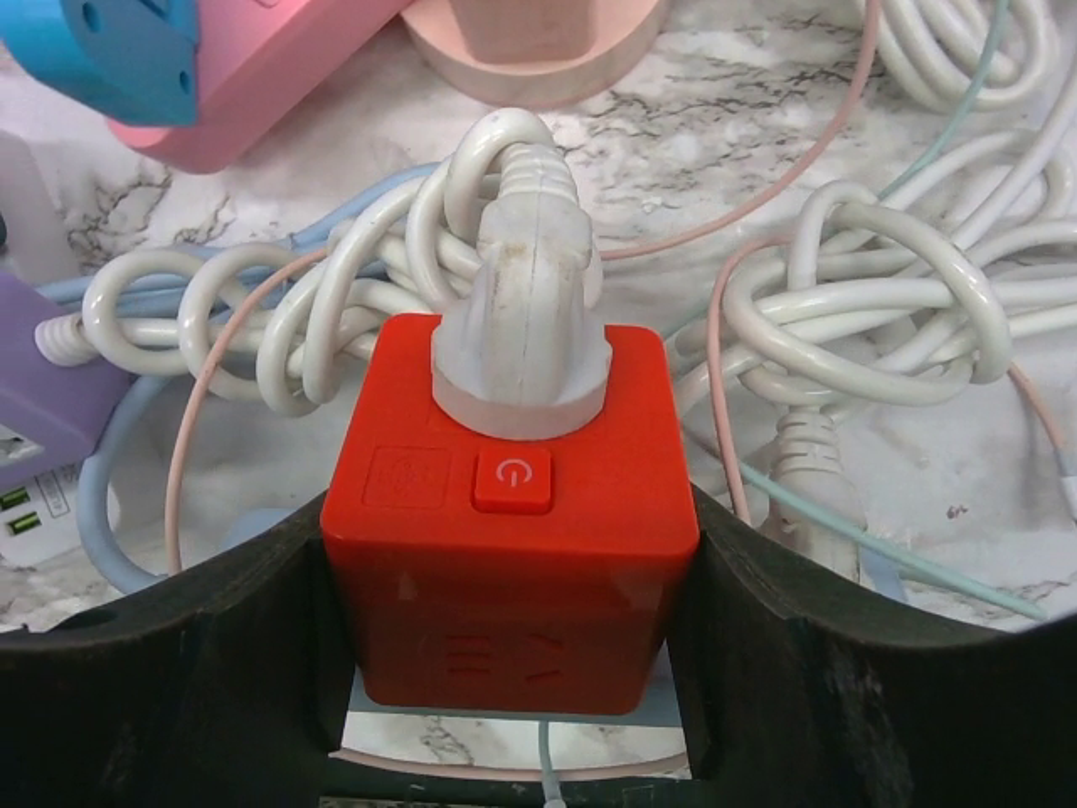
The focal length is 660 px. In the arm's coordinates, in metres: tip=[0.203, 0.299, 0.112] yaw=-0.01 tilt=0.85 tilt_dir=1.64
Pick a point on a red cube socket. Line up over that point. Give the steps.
Red cube socket: pixel (514, 539)
Going straight down, the gripper lands at: (516, 494)
Gap right in the image ≈ 0.007 m
Gap up in the image ≈ 0.002 m
Image right, in the arm's axes = (cos(yaw), sin(yaw)) = (cos(-0.01), sin(-0.01)) = (1.000, -0.010)
Image up, in the arm's axes = (-sin(yaw), cos(yaw)) = (0.010, 1.000)
Move = gap right × image right + gap up × image up = 0.007 × (1.000, -0.010) + 0.002 × (0.010, 1.000) = (0.007, 0.002) m
New position = tip + move = (0.203, 0.299) + (0.007, 0.002) = (0.210, 0.301) m
Distance to move = √(0.007² + 0.002²) = 0.007 m
Lined up before moving (within 0.02 m)? 0.007 < 0.02, so yes
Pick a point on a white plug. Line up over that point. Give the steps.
White plug: pixel (519, 320)
Going straight down, the gripper lands at: (516, 494)
Gap right in the image ≈ 0.008 m
Gap up in the image ≈ 0.034 m
Image right, in the arm's axes = (cos(yaw), sin(yaw)) = (cos(-0.01), sin(-0.01)) = (1.000, -0.010)
Image up, in the arm's axes = (-sin(yaw), cos(yaw)) = (0.010, 1.000)
Move = gap right × image right + gap up × image up = 0.008 × (1.000, -0.010) + 0.034 × (0.010, 1.000) = (0.008, 0.034) m
New position = tip + move = (0.203, 0.299) + (0.008, 0.034) = (0.211, 0.333) m
Distance to move = √(0.008² + 0.034²) = 0.035 m
Lined up before moving (within 0.02 m)? 0.035 ≥ 0.02, so no
